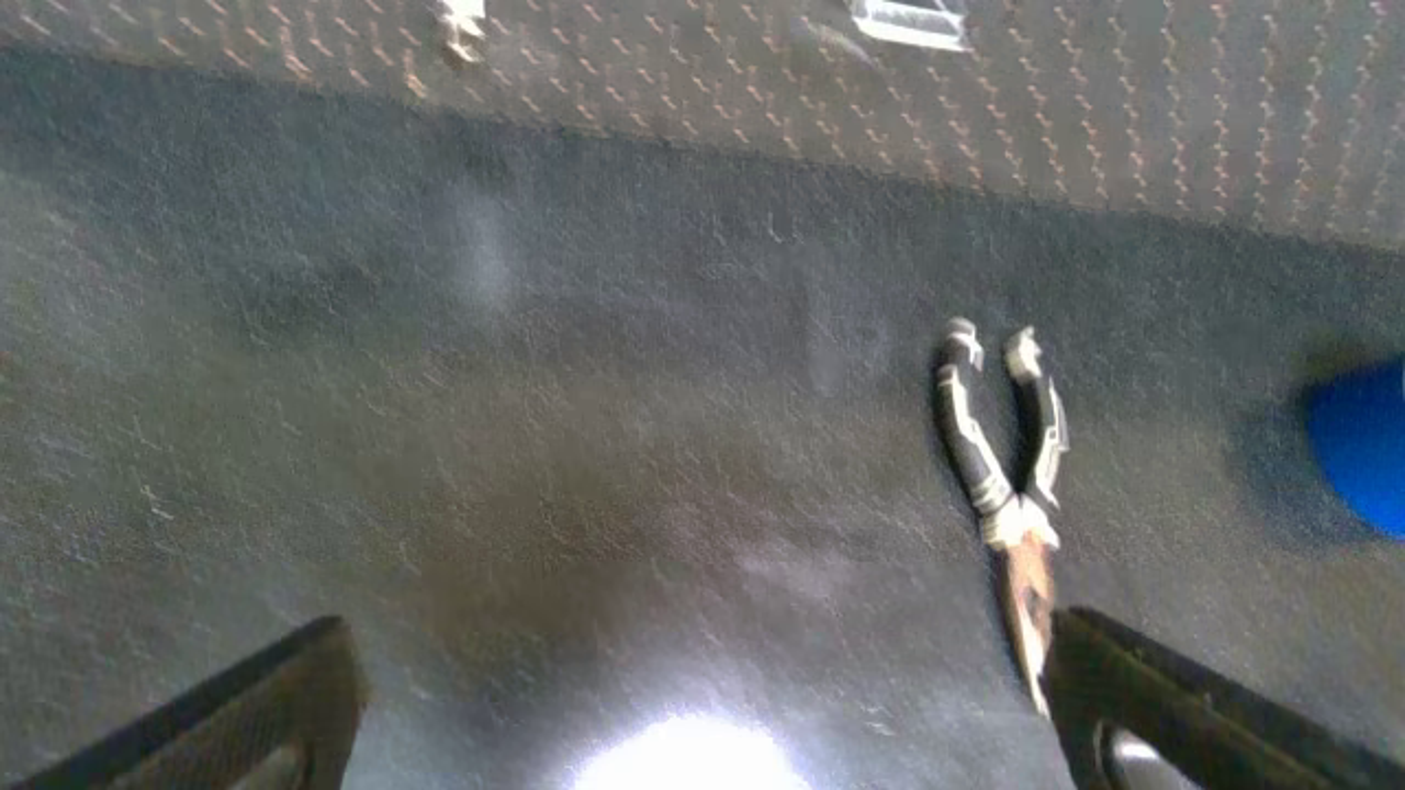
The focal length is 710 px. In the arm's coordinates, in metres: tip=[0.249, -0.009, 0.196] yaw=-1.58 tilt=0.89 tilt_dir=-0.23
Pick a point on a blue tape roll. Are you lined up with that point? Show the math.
Blue tape roll: at (1353, 404)
Where the gripper would land if it went straight down: (579, 676)
Error right in the image: about 0.376 m
Error up in the image: about 0.144 m
Image right, in the arm's axes = (cos(yaw), sin(yaw)) = (cos(-1.58), sin(-1.58)) = (-0.009, -1.000)
Image up, in the arm's axes = (-sin(yaw), cos(yaw)) = (1.000, -0.009)
Move = error right * image right + error up * image up = 0.376 * (-0.009, -1.000) + 0.144 * (1.000, -0.009) = (0.141, -0.377) m
Goal = tip + move = (0.249, -0.009) + (0.141, -0.377) = (0.390, -0.386) m
Distance to move = sqrt(0.141^2 + (-0.377)^2) = 0.403 m
Lined up (within 0.02 m)? 0.403 >= 0.02, so no
